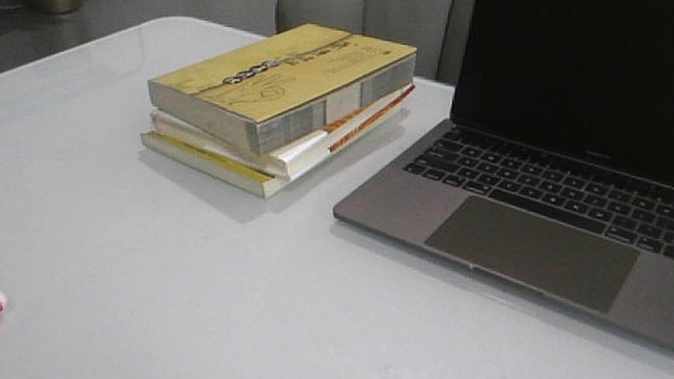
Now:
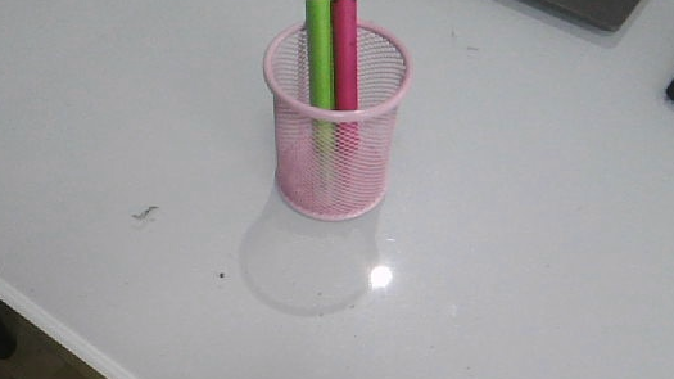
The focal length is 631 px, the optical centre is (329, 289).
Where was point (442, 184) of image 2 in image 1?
out of view
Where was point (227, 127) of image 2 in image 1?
out of view
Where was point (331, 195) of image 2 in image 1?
out of view
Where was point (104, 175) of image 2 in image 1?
out of view
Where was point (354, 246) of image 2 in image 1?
out of view
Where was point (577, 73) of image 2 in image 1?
out of view
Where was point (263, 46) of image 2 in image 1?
out of view
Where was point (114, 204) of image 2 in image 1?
out of view
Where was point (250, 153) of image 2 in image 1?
out of view
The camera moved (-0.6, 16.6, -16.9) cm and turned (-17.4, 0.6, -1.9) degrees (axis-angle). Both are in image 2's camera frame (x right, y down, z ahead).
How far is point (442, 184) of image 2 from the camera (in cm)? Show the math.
Match in image 1: out of view, so can't triangulate
Estimated depth: about 46.2 cm
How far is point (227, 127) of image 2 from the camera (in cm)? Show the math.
Match in image 1: out of view, so can't triangulate
Estimated depth: about 48.3 cm
